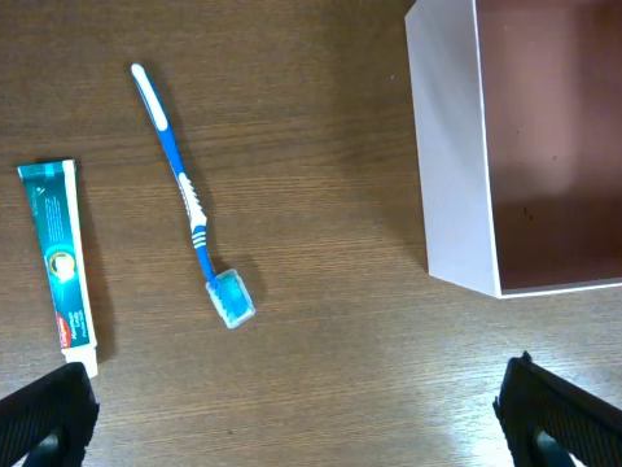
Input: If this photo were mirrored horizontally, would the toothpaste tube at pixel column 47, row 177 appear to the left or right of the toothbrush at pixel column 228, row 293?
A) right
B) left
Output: A)
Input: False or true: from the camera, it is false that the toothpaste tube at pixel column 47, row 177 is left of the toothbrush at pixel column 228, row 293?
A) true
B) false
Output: B)
